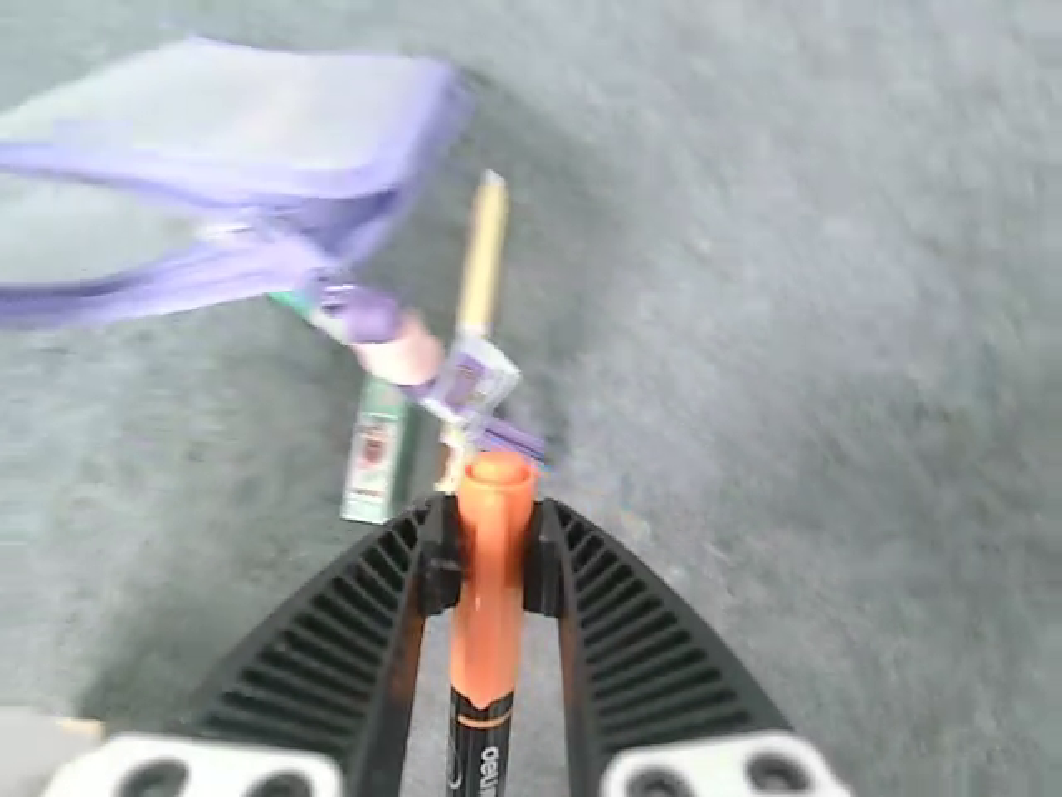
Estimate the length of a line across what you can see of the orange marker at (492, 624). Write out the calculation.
Physical span ≈ 1.1 cm
Endpoints: (454, 621), (520, 627)
Apparent span = √((520 − 454)² + (627 − 621)²) = 66 px
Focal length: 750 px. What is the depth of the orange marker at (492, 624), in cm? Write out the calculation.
Distance from the camera = focal length × physical span / apparent span = 750 × 1.1 / 66 = 12.5 cm
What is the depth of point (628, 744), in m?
0.08
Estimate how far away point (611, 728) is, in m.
0.08
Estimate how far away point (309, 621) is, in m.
0.10
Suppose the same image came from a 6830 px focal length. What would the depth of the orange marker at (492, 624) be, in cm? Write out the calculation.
Distance from the camera = focal length × physical span / apparent span = 6830 × 1.1 / 66 = 113.8 cm
